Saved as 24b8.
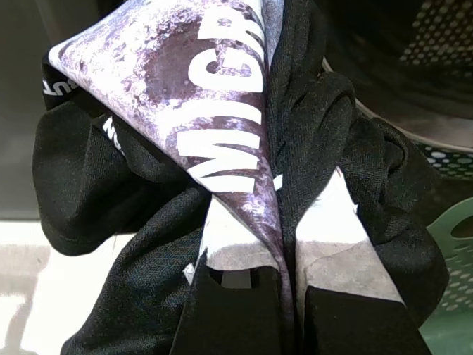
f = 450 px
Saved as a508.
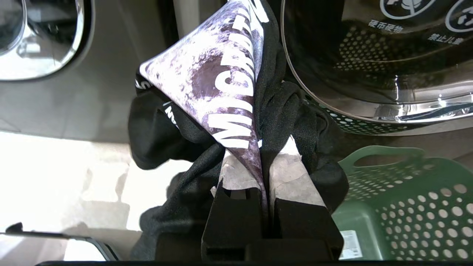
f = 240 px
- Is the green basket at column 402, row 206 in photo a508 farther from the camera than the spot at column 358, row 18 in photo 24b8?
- yes
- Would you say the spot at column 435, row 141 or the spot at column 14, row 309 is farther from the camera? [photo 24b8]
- the spot at column 14, row 309
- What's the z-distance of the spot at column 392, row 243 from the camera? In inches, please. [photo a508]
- 24.7 inches
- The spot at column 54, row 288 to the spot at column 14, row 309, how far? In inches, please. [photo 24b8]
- 2.5 inches
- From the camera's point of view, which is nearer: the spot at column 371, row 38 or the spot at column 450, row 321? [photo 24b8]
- the spot at column 371, row 38
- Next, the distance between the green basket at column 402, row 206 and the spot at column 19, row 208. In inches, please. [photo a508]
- 38.8 inches
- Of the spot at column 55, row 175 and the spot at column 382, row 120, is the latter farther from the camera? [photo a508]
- no
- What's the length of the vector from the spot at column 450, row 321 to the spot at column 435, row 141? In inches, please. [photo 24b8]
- 15.5 inches
